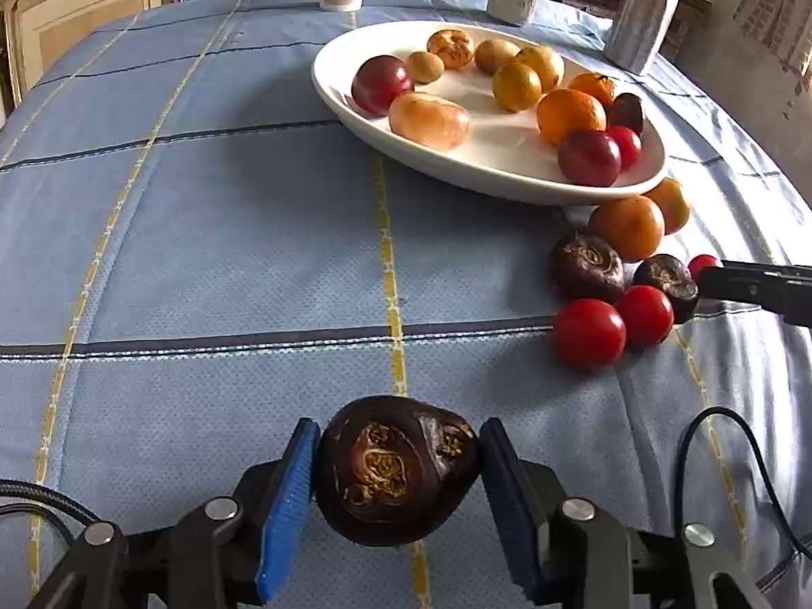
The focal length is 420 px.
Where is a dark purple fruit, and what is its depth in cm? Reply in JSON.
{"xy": [398, 462], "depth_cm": 10.4}
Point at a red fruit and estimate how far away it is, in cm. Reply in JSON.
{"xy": [588, 332], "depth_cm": 16.1}
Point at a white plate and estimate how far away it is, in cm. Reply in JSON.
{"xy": [505, 159], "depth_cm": 23.8}
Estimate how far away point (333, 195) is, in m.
0.22
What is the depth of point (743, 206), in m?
0.27
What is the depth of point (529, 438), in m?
0.16
